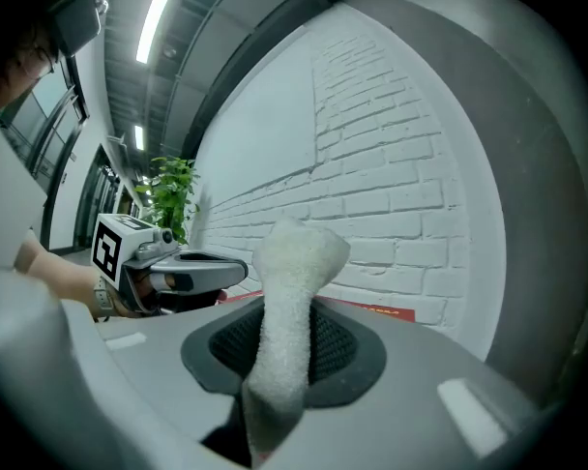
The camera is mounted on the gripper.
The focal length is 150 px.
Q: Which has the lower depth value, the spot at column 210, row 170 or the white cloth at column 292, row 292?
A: The white cloth at column 292, row 292.
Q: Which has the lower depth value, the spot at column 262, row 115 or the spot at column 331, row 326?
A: The spot at column 331, row 326.
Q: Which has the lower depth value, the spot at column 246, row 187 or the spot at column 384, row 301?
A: The spot at column 384, row 301.
